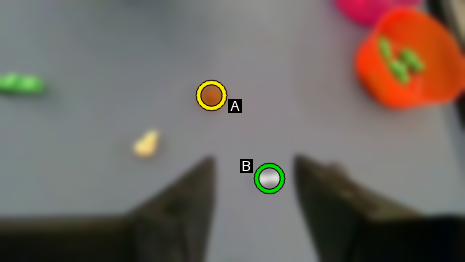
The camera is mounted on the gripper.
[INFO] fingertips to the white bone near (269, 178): 119 millimeters
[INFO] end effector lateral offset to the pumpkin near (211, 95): 30 millimeters left
